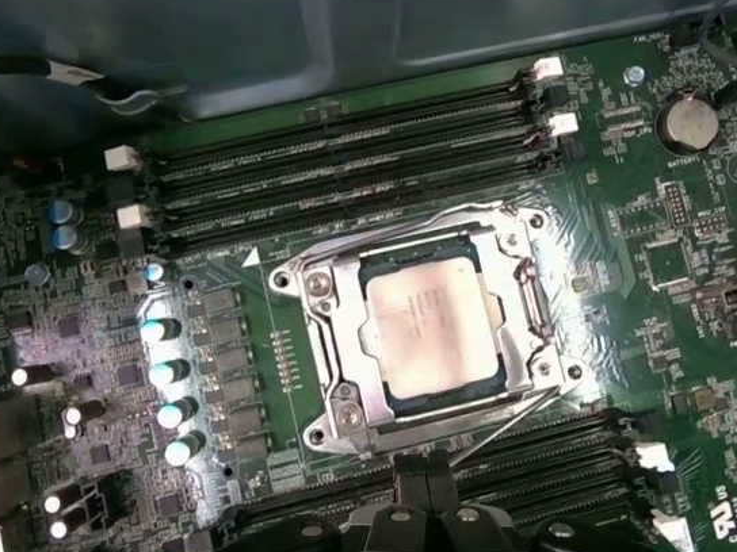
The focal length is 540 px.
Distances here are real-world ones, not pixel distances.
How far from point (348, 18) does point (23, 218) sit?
0.434 ft

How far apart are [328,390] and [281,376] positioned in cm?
1.8

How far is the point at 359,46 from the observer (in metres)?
0.171

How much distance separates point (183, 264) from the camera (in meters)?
0.191

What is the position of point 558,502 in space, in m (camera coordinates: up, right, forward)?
(-0.078, 0.066, 0.183)

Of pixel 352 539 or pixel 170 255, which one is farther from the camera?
pixel 170 255

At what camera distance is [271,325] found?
190 millimetres

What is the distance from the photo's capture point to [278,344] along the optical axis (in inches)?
7.45

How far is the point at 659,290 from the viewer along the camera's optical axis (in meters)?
0.194

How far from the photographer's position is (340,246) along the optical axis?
188 millimetres

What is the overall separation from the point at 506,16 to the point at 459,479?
0.156 m

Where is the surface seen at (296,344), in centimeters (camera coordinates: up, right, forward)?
(-2.4, -2.5, 18.9)

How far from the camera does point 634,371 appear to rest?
19.1 centimetres

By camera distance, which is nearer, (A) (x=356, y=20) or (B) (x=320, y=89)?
(A) (x=356, y=20)

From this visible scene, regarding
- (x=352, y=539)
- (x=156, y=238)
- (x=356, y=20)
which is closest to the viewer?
(x=352, y=539)

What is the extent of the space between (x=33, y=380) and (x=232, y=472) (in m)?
0.072

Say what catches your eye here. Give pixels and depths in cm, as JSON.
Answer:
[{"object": "lowered cpu cover", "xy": [328, 344], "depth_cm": 18.5}]

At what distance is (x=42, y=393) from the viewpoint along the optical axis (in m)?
0.187
